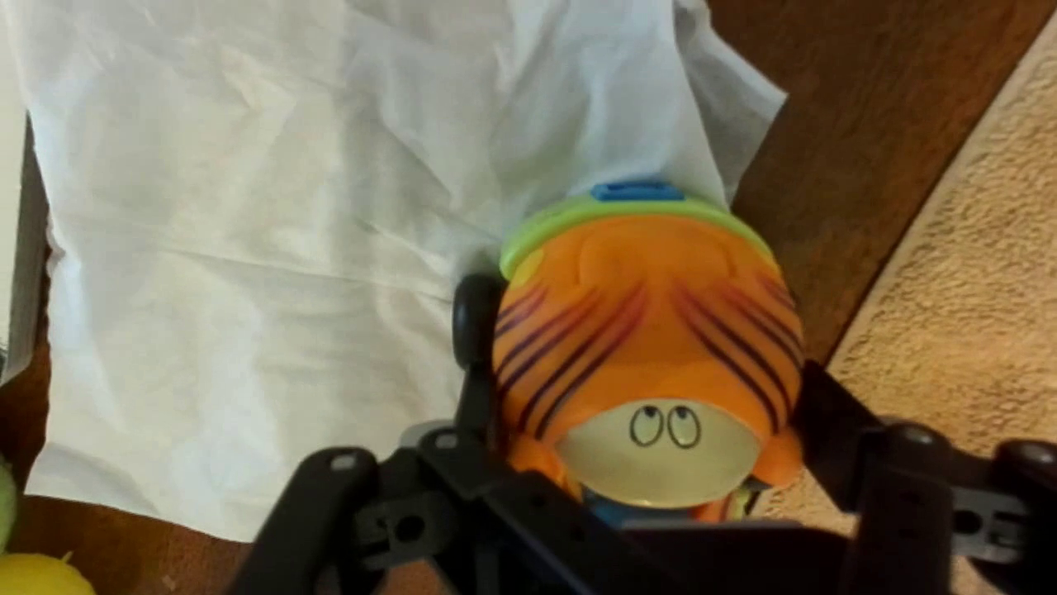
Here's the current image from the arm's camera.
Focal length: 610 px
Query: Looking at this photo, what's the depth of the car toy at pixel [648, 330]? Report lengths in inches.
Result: 5 in
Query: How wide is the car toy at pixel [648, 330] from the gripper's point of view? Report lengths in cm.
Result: 7 cm
